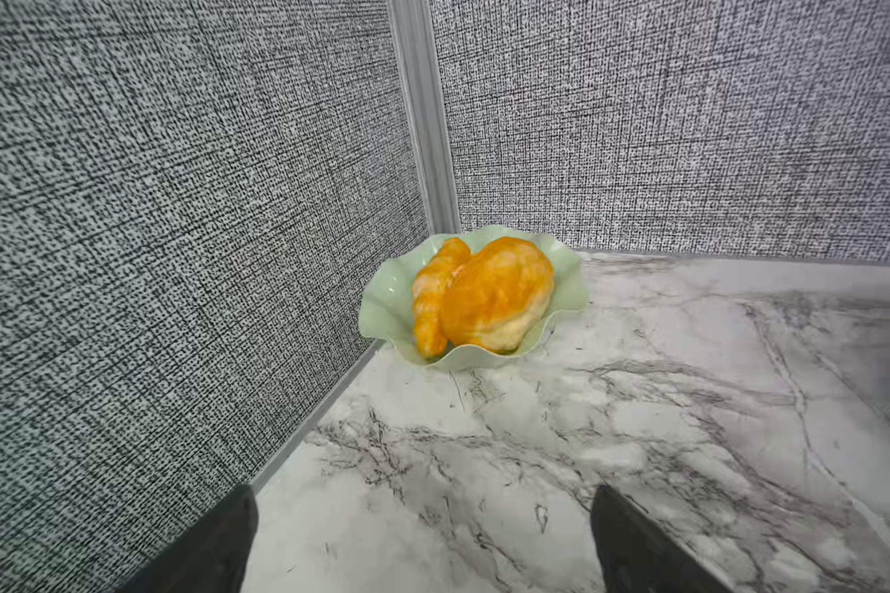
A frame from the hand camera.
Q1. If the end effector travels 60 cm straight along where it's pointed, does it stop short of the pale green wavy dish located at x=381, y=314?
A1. Nope

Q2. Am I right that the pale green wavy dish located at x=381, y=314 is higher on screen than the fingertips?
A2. Yep.

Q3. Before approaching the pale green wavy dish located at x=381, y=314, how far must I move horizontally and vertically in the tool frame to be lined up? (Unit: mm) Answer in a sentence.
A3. To center the pale green wavy dish located at x=381, y=314 on the tool axis, the gripper moves 34 mm left and 72 mm down.

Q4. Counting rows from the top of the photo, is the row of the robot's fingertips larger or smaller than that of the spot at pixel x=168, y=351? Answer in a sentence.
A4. The row number is larger for the robot's fingertips.

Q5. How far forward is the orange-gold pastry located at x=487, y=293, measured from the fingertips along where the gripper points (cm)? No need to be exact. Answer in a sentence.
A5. Along where the gripper points, the separation between its tips and the orange-gold pastry located at x=487, y=293 is 18 cm.

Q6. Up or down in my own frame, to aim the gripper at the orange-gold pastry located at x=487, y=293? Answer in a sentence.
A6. To aim directly at the orange-gold pastry located at x=487, y=293, the end effector must shift, in its own frame, down.

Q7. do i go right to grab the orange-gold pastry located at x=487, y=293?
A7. Yep

